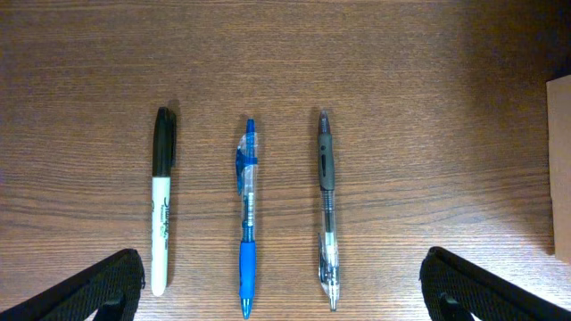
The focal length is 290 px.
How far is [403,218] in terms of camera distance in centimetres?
21.6

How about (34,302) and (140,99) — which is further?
(140,99)

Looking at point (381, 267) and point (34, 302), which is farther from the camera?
point (381, 267)

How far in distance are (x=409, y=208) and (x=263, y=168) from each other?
113mm

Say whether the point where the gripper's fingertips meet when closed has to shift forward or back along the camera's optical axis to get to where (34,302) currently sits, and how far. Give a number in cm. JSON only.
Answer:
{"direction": "back", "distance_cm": 3.4}

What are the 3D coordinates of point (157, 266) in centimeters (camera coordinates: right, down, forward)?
(-9.2, 7.5, 20.6)

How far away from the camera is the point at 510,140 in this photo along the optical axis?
0.710 feet

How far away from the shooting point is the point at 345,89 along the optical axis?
0.714 ft

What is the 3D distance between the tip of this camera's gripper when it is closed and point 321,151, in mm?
123

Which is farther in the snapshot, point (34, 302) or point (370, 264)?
point (370, 264)

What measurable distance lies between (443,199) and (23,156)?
31.9cm

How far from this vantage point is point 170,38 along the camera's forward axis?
0.719ft

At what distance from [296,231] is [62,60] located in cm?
22.0

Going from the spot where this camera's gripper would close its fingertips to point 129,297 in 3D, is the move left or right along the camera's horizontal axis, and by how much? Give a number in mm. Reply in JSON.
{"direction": "left", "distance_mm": 47}

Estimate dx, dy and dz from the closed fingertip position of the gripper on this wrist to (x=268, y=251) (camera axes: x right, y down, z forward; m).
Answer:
(-0.012, 0.034, 0.120)

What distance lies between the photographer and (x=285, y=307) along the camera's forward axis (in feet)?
0.704

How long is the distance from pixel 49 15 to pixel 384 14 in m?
0.256

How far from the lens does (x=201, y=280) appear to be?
0.706 feet

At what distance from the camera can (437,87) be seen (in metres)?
0.217

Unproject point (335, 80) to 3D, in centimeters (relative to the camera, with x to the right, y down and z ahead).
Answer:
(3.7, -6.1, 21.8)

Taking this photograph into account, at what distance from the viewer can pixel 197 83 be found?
8.59 inches

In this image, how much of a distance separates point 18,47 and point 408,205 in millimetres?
319

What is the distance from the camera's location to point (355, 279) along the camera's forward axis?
215mm

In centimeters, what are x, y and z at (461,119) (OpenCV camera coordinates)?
(13.2, -3.1, 21.7)

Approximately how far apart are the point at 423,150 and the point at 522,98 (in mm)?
86
